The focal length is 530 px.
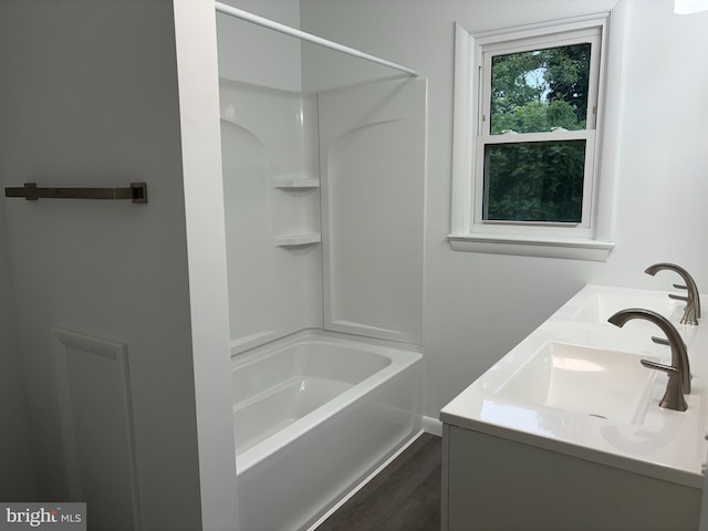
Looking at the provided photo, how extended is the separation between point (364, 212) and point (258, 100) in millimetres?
834

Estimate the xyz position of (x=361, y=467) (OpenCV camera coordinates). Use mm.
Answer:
(33, 927, 2438)

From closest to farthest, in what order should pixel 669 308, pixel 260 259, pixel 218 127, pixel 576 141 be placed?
pixel 218 127 → pixel 669 308 → pixel 576 141 → pixel 260 259

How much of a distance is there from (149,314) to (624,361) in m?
1.35

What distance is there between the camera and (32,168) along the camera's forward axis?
167 centimetres

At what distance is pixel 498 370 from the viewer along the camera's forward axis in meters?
1.44

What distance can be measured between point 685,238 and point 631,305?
0.37 m

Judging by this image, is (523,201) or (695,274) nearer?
(695,274)

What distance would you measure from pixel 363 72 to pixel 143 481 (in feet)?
7.32

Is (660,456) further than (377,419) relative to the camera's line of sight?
No

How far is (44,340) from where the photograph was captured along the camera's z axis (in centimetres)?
176

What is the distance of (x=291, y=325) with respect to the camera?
320 centimetres

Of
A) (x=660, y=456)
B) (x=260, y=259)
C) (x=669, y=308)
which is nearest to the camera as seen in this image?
(x=660, y=456)

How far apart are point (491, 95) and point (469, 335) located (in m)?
1.22

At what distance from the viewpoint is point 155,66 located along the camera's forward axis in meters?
1.32

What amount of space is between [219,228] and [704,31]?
1998 mm

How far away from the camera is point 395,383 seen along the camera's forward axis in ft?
8.78

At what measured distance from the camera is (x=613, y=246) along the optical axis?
91.5 inches

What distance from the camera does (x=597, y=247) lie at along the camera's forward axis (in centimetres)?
235

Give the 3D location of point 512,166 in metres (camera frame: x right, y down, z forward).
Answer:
(0.78, -0.49, 2.61)

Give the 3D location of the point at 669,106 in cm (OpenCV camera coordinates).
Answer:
(128, -64, 215)

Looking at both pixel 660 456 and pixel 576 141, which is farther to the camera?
pixel 576 141

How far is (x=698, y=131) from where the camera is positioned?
6.93ft
